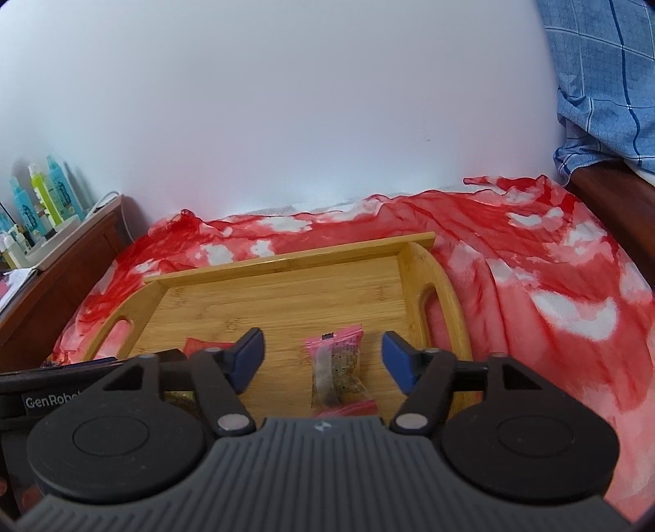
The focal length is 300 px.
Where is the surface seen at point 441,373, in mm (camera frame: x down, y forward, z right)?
(32, 78, 33)

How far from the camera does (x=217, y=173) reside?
22.99 inches

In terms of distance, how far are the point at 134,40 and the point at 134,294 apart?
528mm

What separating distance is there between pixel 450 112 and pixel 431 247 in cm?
29.1

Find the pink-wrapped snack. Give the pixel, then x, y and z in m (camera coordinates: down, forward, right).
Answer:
(338, 368), at (0.071, 0.192, 0.009)

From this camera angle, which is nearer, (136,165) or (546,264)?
(546,264)

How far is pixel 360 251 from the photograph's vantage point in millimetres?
319

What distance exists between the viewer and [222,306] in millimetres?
316

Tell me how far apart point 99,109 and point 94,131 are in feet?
0.207

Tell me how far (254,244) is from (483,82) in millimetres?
462

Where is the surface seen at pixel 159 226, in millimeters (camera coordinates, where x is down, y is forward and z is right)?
(-78, 634, -382)

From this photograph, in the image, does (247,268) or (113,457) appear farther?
(247,268)

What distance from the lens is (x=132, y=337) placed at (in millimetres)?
300

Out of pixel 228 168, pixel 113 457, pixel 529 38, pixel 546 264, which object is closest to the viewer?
pixel 113 457

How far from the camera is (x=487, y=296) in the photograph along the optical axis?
234mm

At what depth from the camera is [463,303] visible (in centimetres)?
24.2

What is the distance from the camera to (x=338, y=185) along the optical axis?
1.839 ft

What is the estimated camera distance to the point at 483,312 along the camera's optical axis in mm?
224
